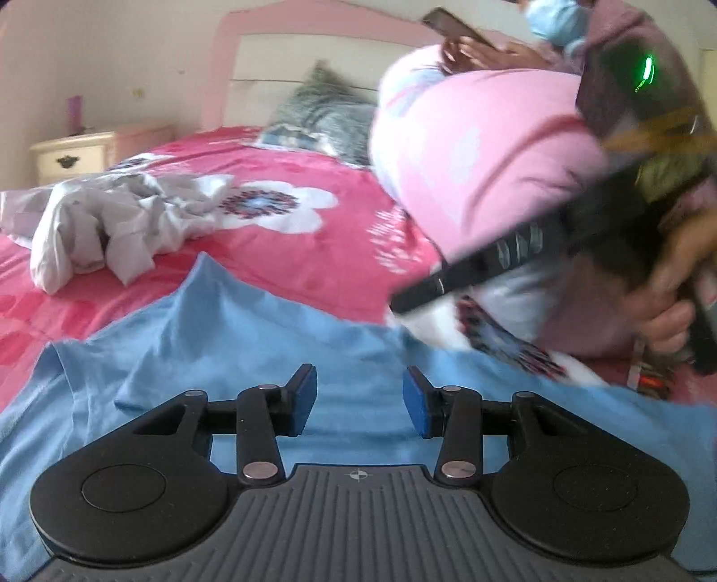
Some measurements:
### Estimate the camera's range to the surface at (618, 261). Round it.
13 cm

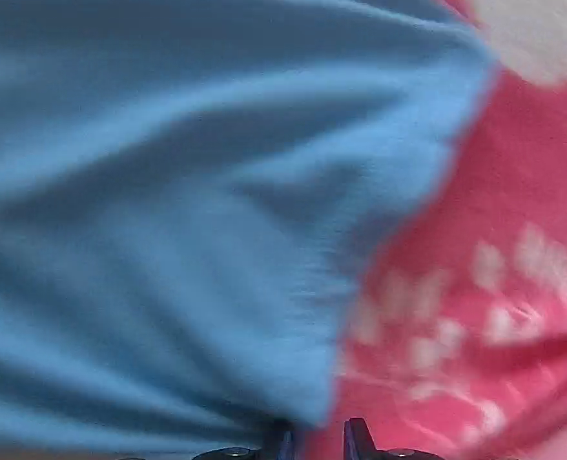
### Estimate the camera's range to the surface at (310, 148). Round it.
12 cm

